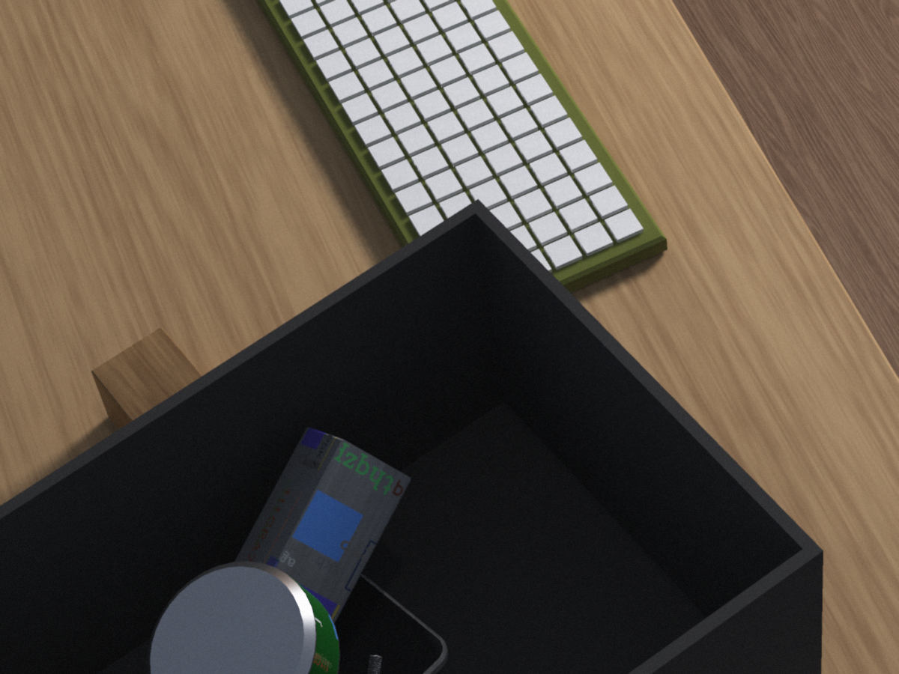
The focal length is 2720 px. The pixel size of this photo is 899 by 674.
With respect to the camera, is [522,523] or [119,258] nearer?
[522,523]

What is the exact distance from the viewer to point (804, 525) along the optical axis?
4.633 feet

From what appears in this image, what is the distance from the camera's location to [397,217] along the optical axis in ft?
5.047

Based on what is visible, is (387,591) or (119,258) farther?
(119,258)

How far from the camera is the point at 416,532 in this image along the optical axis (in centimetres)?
143.0

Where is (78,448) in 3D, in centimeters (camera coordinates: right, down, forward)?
(-20.3, 6.1, 148.7)

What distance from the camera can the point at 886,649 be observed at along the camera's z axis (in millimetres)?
1366

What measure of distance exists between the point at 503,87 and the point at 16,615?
1.489 ft

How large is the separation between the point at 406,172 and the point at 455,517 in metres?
0.225

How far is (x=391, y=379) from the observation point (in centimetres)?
138.9

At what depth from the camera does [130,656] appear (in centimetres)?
140.6

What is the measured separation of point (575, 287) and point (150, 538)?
29.9 cm

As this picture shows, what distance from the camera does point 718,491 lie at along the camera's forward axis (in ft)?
4.141

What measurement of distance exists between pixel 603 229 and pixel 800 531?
0.341 metres

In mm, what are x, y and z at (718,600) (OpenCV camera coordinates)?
(134, 131, 1352)

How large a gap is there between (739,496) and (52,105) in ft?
1.899

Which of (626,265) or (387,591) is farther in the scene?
(626,265)

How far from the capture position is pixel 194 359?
1.514 metres

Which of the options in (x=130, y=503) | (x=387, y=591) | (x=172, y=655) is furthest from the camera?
(x=387, y=591)

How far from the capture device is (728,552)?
129.8cm

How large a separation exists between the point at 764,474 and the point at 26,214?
46.3 cm

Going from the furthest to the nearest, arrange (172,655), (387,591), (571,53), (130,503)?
(571,53)
(387,591)
(130,503)
(172,655)

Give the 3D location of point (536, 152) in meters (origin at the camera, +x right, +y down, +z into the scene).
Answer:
(0.049, -0.105, 1.551)
